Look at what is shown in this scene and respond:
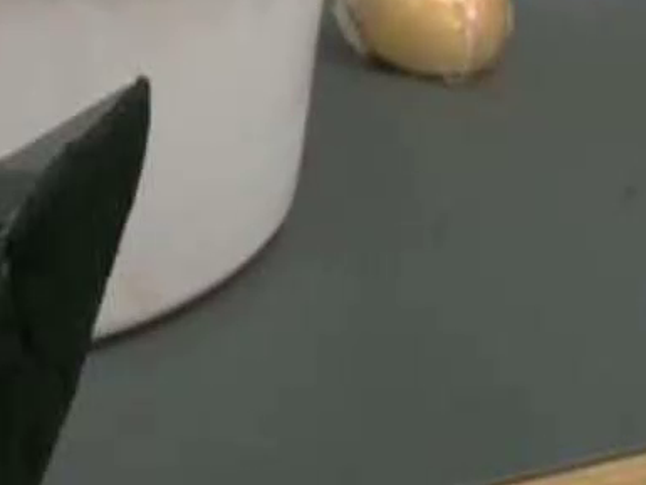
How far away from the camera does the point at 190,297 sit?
280mm

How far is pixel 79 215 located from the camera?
0.112m

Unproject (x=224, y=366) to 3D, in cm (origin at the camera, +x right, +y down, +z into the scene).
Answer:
(-3.0, 2.8, 26.2)

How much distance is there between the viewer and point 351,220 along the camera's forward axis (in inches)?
12.89

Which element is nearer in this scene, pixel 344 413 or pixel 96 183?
pixel 96 183

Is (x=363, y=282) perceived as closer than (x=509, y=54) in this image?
Yes

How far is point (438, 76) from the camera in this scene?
43.5cm

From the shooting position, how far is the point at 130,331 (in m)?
0.276

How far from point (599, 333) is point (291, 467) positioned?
11.1 cm

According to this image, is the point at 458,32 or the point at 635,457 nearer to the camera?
the point at 635,457

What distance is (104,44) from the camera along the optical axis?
0.229 m

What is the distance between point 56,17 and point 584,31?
0.370m

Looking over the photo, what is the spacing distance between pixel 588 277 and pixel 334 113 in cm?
15.3

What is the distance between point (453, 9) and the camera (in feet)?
1.381

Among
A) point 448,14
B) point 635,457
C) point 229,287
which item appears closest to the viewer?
point 635,457

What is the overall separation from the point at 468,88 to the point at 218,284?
7.56 inches

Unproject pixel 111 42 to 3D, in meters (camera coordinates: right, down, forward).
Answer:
(-0.058, -0.042, 0.229)

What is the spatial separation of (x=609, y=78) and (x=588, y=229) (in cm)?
14.7

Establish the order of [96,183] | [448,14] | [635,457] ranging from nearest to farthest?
[96,183] < [635,457] < [448,14]

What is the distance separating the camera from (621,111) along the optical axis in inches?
16.02

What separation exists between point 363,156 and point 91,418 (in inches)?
6.42

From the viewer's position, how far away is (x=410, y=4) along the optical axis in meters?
0.423

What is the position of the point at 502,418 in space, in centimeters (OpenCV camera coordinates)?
(5.4, 3.9, 24.2)
